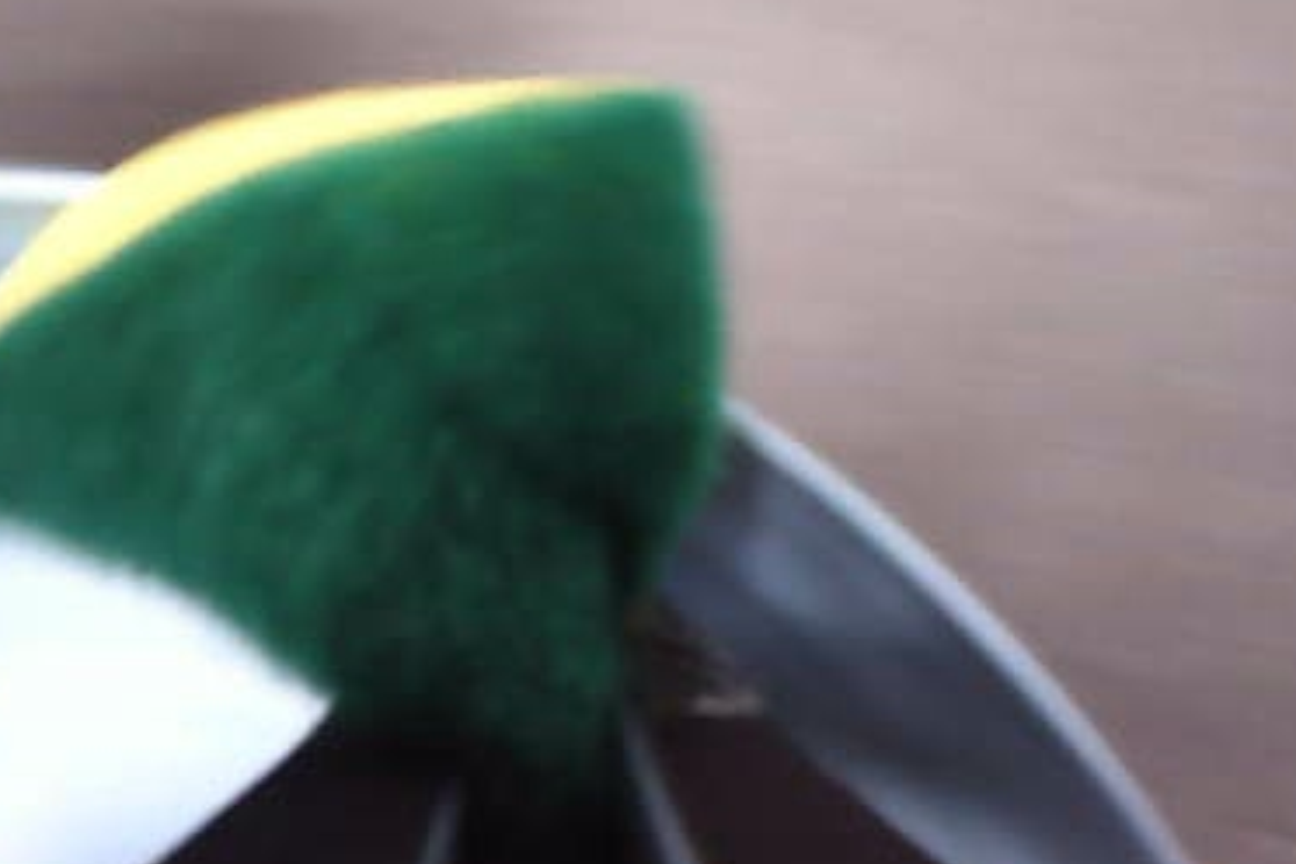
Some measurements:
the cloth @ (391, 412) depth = 10cm
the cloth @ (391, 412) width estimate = 5cm
